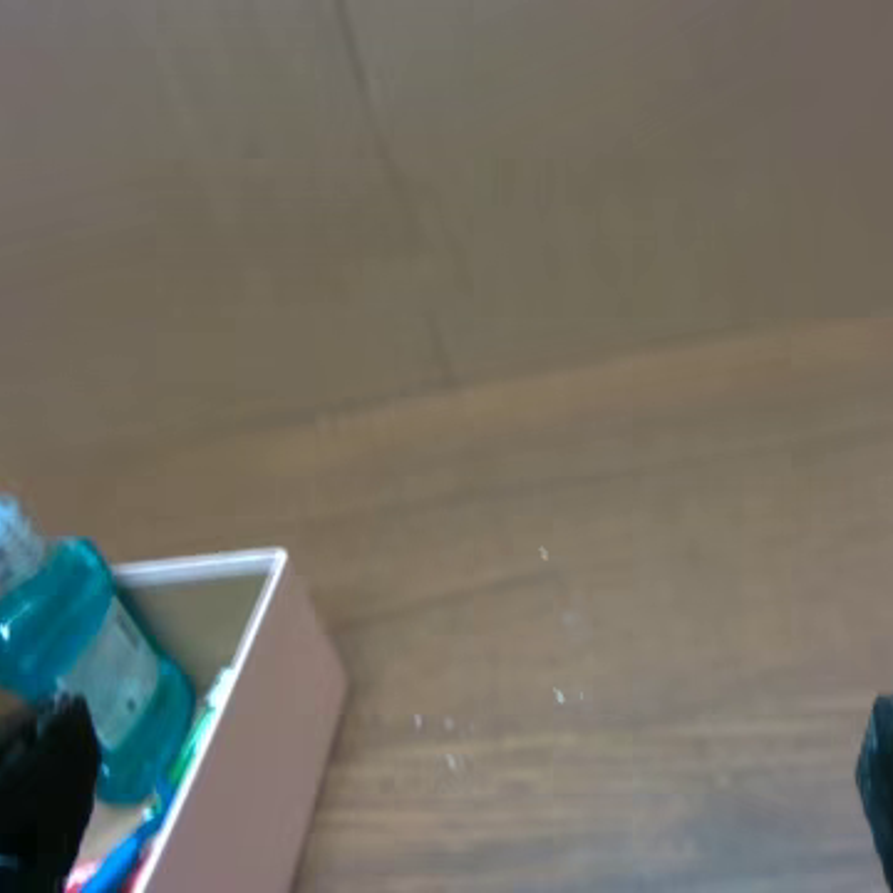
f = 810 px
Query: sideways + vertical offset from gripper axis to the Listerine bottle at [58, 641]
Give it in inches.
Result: 7.6 inches to the left, 6.7 inches down.
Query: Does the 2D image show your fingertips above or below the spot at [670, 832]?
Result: Above.
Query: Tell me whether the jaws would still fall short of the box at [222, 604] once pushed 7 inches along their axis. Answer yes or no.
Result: Yes.
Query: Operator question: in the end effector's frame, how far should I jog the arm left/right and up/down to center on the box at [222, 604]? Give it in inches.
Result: 5.3 inches to the left, 7.4 inches down.
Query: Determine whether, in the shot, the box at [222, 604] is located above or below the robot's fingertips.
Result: Above.
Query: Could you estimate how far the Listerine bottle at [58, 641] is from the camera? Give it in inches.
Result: 14.8 inches.
